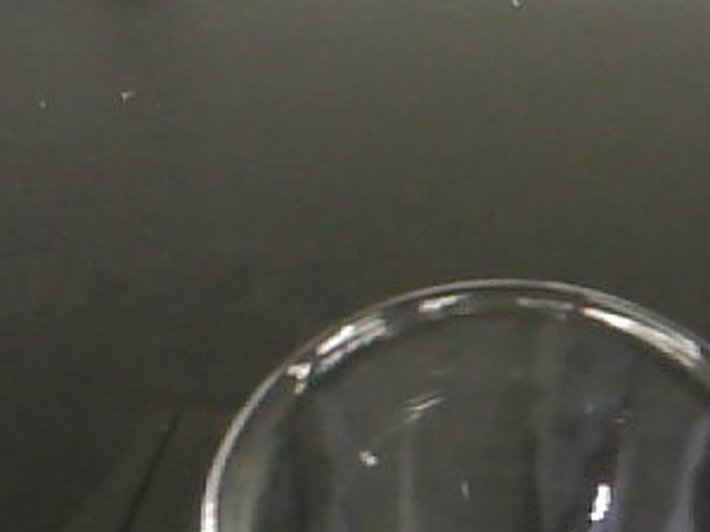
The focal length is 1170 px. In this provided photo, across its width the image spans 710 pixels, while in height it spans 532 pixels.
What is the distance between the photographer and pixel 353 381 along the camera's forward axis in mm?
116

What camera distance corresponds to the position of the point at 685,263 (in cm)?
53.7

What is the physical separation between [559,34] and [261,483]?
0.689 m

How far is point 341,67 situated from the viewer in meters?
0.711

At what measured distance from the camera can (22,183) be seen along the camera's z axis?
59.4 cm

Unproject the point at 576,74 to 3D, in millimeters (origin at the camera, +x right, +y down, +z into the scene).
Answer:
(135, -118, 708)

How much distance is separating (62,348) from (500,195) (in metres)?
0.222

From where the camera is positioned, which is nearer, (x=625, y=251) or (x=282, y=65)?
(x=625, y=251)

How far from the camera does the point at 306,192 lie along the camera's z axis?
1.933 ft

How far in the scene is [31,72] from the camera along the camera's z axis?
27.48 inches

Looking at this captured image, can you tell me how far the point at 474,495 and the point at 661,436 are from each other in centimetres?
2.0

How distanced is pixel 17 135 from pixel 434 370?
551 mm

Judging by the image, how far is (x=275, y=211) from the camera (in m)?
0.574

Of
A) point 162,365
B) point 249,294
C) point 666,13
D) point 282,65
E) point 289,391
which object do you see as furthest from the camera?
point 666,13

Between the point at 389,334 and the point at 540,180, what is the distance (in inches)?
19.43

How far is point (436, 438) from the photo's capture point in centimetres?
12.0

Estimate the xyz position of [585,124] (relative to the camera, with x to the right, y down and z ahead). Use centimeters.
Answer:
(13.0, -8.1, 65.5)

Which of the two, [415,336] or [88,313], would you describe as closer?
[415,336]

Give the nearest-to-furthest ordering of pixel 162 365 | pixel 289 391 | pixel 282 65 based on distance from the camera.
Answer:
pixel 289 391 < pixel 162 365 < pixel 282 65

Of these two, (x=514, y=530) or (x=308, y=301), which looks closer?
(x=514, y=530)

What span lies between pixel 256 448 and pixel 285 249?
441mm

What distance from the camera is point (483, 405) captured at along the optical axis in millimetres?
120

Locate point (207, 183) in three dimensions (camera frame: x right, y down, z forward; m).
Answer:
(-0.073, -0.041, 0.595)
